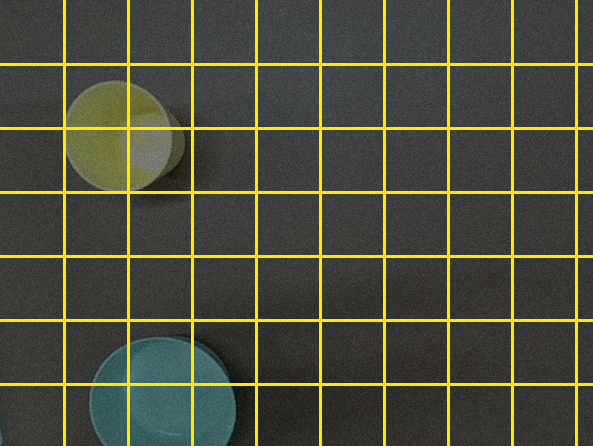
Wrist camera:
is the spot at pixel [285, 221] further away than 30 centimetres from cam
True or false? True.
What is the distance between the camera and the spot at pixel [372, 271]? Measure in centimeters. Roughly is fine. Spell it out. Fifty-one centimetres.
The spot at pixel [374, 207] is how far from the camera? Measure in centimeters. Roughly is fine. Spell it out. Fifty-one centimetres.
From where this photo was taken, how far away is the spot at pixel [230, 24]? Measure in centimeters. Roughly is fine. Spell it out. Fifty centimetres.
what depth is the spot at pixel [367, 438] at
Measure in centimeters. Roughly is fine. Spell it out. Fifty-three centimetres.
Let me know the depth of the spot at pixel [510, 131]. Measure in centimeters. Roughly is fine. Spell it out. Forty-nine centimetres.
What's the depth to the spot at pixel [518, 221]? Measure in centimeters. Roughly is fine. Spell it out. Fifty centimetres.
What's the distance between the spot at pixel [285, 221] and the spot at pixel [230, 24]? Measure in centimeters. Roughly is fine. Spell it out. Sixteen centimetres.
